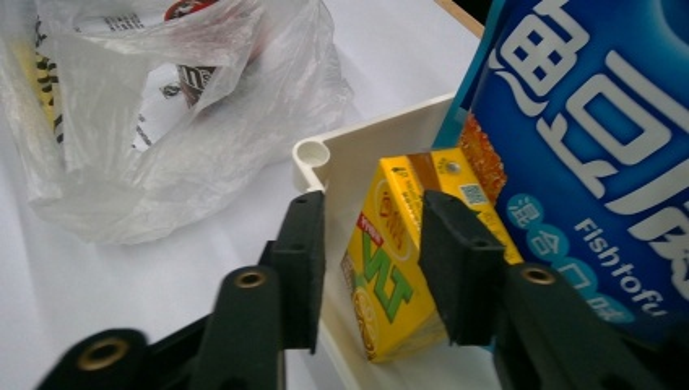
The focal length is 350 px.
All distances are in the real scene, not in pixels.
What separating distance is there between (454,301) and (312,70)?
0.707ft

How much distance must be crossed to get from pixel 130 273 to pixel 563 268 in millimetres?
227

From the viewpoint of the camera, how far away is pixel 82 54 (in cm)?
16.1

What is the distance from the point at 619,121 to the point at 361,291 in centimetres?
13.7

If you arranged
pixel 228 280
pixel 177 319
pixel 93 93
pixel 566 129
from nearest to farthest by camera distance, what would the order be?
pixel 228 280, pixel 566 129, pixel 93 93, pixel 177 319

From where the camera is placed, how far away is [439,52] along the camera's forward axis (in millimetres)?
400

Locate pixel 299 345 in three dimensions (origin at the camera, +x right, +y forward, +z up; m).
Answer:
(-0.009, 0.074, -0.032)

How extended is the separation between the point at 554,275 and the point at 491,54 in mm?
133

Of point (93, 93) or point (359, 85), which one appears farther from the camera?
point (359, 85)

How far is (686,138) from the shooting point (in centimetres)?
10.7

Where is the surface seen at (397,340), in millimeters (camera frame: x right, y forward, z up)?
(25, 164, -68)

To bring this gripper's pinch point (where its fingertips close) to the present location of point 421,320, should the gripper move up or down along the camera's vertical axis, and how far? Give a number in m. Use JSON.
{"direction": "down", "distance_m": 0.044}

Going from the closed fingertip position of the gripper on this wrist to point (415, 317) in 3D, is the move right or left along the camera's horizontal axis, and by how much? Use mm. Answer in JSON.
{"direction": "right", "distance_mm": 21}

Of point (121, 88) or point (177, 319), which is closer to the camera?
point (121, 88)

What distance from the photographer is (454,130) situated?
219 mm

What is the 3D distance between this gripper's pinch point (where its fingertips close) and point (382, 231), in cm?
4.5

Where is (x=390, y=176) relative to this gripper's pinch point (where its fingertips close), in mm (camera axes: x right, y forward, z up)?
(10, 30, 14)

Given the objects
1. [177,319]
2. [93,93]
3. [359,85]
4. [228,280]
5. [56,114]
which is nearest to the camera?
[228,280]

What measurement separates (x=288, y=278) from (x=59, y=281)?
202 mm

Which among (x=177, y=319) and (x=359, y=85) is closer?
(x=177, y=319)

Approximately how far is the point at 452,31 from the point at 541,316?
445 mm

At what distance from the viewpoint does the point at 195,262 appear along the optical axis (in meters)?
0.22

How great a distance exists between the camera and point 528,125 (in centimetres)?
14.8

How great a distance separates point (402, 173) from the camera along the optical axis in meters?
0.14

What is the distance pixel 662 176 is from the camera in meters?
0.11

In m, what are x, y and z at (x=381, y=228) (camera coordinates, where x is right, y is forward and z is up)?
(0.016, 0.157, -0.015)

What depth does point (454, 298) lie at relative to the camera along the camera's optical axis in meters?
0.08
